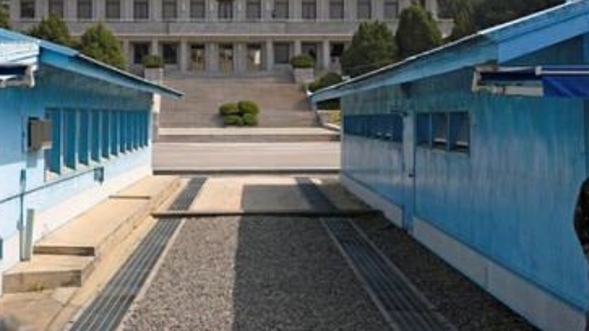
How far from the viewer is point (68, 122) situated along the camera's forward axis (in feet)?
42.5

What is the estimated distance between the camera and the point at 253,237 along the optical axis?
44.0 ft

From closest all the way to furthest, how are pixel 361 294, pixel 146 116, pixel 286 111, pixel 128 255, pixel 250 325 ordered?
pixel 250 325 → pixel 361 294 → pixel 128 255 → pixel 146 116 → pixel 286 111

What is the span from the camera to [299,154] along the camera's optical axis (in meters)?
31.0

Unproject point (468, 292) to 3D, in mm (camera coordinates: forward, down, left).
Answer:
(9625, 1554, -2090)

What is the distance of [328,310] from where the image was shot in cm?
868

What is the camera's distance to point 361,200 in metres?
18.6

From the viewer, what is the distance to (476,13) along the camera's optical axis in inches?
2451

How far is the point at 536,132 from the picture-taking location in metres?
8.00

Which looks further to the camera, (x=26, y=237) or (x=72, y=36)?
(x=72, y=36)

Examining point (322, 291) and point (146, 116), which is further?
point (146, 116)

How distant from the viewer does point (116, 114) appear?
60.6ft

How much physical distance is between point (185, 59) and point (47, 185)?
155 ft

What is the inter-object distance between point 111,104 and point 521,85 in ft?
41.0

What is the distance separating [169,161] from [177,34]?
2853cm

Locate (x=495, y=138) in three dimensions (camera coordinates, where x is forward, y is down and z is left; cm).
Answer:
(916, -31, -230)

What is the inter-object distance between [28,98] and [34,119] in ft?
0.99

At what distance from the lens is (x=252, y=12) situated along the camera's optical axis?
191 ft

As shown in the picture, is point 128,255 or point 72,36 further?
point 72,36

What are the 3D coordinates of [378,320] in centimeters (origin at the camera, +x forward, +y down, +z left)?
(836, 167, -89)

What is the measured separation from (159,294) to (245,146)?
25051mm

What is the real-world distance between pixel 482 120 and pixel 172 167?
63.7 ft

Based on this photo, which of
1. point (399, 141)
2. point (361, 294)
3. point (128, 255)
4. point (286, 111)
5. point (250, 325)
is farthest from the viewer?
point (286, 111)
